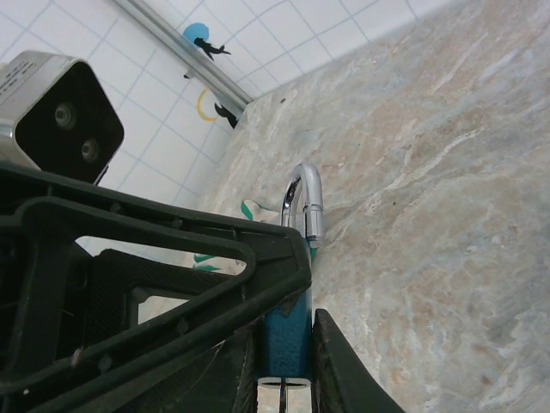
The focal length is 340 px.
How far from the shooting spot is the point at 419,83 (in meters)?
0.36

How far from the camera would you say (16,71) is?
11.1cm

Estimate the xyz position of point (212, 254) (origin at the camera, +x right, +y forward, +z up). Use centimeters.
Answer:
(-1.7, 8.5, -1.2)

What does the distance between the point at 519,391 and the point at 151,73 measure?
71.6cm

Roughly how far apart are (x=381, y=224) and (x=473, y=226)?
0.08 m

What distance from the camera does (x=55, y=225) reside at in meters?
0.08

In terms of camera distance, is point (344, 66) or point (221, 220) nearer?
point (221, 220)

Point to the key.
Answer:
(284, 391)

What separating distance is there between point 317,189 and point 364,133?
30.1 cm

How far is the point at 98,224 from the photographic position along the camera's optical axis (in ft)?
0.27

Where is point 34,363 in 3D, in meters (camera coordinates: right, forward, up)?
(-0.049, 0.067, -0.031)

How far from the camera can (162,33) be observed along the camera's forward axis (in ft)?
2.14

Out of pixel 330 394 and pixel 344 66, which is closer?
pixel 330 394

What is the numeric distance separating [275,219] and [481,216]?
21.0cm

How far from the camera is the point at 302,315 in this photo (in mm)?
82

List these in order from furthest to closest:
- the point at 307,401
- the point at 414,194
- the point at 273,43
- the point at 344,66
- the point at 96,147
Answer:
the point at 273,43 → the point at 344,66 → the point at 414,194 → the point at 307,401 → the point at 96,147

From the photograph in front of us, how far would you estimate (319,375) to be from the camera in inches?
2.96

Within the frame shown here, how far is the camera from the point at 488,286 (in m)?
0.21
